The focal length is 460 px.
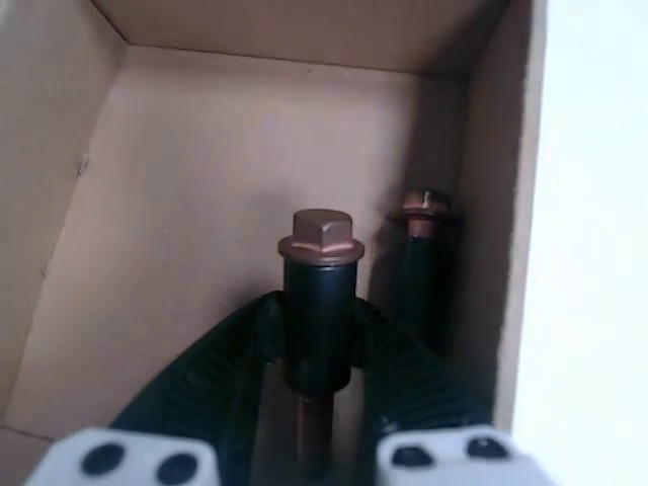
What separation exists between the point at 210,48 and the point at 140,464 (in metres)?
0.152

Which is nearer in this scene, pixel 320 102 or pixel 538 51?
pixel 538 51

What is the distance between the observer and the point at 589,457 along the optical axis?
132 mm

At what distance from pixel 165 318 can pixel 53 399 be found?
46 millimetres

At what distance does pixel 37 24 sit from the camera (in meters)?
0.146

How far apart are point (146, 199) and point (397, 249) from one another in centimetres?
9.3

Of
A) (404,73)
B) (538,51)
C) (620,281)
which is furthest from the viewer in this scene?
(404,73)

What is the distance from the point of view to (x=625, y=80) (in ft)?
0.522

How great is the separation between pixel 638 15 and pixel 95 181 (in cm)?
20.8

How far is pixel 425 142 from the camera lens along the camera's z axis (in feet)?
0.529

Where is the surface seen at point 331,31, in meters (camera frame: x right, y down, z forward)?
(0.004, -0.070, 0.157)

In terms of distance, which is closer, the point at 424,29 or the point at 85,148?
the point at 424,29

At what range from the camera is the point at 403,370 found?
3.96 inches

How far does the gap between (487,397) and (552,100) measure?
10.9 centimetres

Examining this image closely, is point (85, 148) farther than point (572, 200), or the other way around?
point (85, 148)

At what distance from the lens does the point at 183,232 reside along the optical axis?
0.164 m

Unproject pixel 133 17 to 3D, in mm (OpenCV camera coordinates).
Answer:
(-68, -80, 169)

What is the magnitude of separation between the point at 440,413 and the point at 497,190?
65 millimetres

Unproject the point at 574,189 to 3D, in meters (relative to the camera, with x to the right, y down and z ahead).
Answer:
(0.084, -0.015, 0.152)

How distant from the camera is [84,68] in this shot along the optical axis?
168 millimetres

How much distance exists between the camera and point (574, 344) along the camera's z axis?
14.1 centimetres

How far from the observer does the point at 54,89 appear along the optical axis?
15.7 centimetres

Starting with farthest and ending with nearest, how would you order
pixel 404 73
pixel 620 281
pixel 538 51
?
pixel 404 73
pixel 620 281
pixel 538 51
